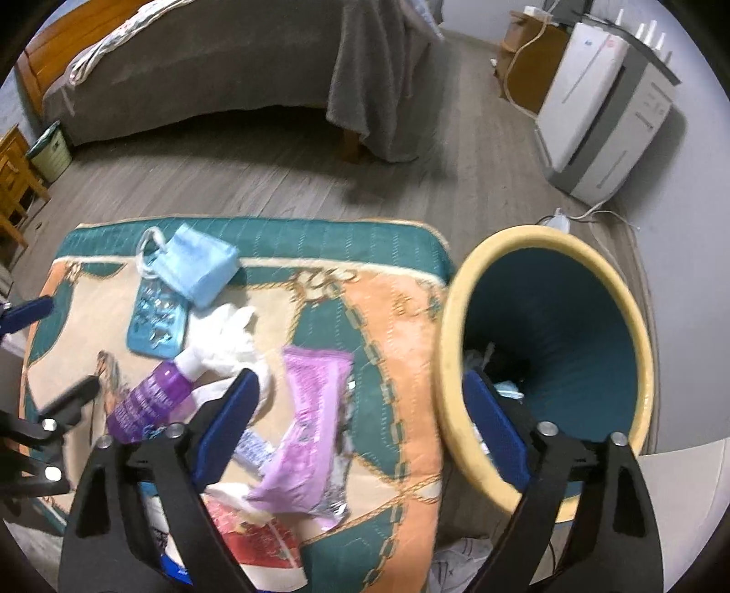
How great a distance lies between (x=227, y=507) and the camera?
119 mm

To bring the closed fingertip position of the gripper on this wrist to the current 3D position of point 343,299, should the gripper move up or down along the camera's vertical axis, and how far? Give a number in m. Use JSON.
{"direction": "up", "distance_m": 0.036}

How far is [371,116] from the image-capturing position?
0.491 meters

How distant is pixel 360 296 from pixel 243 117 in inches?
34.20

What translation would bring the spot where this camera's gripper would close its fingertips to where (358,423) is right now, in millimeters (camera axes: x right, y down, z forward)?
(-3, 45, 41)

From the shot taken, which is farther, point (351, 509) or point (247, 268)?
point (247, 268)

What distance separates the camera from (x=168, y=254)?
196 mm

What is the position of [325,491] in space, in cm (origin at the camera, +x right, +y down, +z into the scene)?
(-2.0, 10.8, 13.0)

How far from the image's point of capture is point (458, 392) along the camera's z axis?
0.156m

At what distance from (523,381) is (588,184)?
27.41 inches

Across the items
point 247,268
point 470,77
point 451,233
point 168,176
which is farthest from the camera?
point 470,77

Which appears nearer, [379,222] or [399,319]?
[399,319]

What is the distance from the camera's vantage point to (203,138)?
671mm

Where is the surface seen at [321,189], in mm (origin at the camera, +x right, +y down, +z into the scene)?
(-86, -240, 581)

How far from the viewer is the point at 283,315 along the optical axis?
0.664ft

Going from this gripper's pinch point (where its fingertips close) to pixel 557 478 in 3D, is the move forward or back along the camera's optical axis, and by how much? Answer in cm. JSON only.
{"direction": "back", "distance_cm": 8.3}

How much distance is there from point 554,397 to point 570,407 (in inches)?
1.58

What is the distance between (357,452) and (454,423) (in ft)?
0.211

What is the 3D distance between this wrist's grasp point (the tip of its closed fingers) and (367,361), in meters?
0.061

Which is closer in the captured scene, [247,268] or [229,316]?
[229,316]

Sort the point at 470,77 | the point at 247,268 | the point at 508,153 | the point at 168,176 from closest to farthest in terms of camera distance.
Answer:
the point at 247,268, the point at 168,176, the point at 508,153, the point at 470,77

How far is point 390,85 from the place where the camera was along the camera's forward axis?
1.438ft

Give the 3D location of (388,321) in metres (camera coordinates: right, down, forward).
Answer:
(0.019, 0.016, 0.202)

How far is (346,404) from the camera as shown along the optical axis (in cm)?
17.3

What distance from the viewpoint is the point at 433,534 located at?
0.461 ft

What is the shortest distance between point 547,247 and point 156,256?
0.373 metres

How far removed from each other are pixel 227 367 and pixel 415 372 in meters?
0.128
